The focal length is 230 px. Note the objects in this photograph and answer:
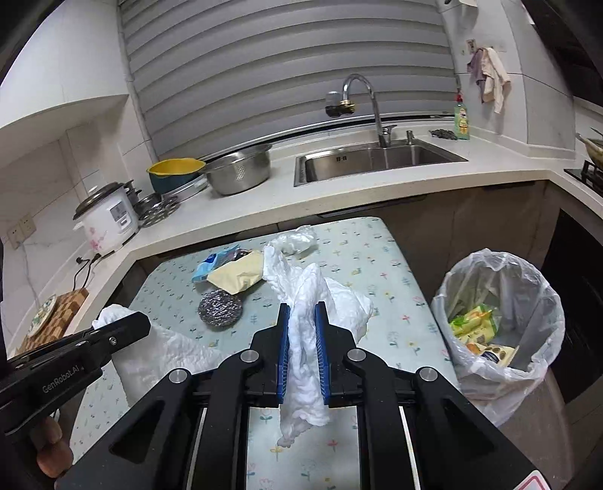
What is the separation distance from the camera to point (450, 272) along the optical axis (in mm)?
328

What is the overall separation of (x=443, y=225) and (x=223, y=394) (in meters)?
0.71

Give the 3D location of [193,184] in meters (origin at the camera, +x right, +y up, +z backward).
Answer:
(-0.473, 0.299, -0.898)

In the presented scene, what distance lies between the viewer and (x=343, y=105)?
64.9 cm

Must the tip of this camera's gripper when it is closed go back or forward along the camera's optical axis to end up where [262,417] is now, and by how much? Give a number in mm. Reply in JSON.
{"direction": "forward", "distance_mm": 100}

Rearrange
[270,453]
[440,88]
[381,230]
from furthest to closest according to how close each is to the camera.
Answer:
[440,88] → [381,230] → [270,453]

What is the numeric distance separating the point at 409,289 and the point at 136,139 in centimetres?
138.6

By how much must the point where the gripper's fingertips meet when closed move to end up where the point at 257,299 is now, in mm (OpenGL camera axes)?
(-83, -46, -280)

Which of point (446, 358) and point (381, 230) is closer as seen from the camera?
point (446, 358)

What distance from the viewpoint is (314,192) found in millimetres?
576

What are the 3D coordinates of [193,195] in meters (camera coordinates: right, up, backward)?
(-0.474, 0.254, -0.917)

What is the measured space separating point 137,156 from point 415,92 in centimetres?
150.3

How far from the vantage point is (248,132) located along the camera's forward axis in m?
0.99

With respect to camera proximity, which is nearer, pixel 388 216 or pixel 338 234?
pixel 338 234

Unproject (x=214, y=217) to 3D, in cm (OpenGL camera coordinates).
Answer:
(-24.9, 10.1, -61.9)

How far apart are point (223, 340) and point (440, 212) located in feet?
2.04

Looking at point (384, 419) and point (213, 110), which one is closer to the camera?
point (384, 419)

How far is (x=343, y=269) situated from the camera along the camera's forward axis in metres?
0.42

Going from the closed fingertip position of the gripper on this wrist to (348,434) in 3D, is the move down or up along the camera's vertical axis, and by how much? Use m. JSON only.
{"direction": "down", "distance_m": 0.158}

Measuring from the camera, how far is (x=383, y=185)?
52.5 centimetres

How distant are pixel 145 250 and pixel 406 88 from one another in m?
1.30

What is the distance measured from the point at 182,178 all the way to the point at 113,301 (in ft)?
1.90

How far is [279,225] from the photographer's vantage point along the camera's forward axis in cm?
59.6

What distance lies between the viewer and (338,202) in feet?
1.81

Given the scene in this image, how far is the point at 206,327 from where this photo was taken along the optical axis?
0.38 m

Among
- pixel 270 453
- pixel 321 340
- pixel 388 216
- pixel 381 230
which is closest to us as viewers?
pixel 321 340

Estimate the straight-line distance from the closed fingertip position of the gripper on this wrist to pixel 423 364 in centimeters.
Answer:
20.4
